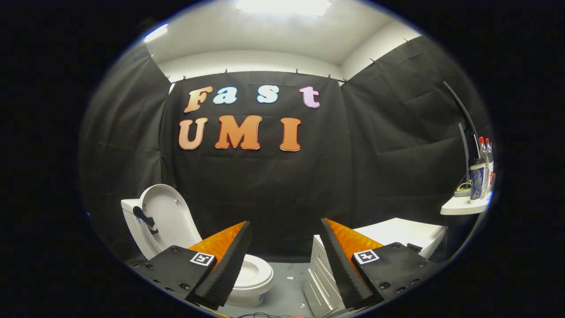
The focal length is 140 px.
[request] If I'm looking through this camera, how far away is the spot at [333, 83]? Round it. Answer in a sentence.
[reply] Its depth is about 136 centimetres.
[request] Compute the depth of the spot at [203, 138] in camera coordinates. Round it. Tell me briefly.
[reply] Roughly 112 centimetres from the viewpoint.
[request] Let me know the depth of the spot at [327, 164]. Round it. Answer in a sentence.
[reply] The spot at [327, 164] sits about 121 centimetres away.
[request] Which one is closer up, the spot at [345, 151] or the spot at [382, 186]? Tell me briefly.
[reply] Closer: the spot at [382, 186]
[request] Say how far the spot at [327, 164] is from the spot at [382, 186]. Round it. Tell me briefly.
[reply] Just about 53 centimetres.
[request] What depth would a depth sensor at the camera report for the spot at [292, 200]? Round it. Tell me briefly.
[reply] Roughly 114 centimetres from the viewpoint.
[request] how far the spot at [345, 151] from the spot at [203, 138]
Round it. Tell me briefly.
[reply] Straight line: 129 centimetres.
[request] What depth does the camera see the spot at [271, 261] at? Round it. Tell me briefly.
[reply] Close to 105 centimetres.
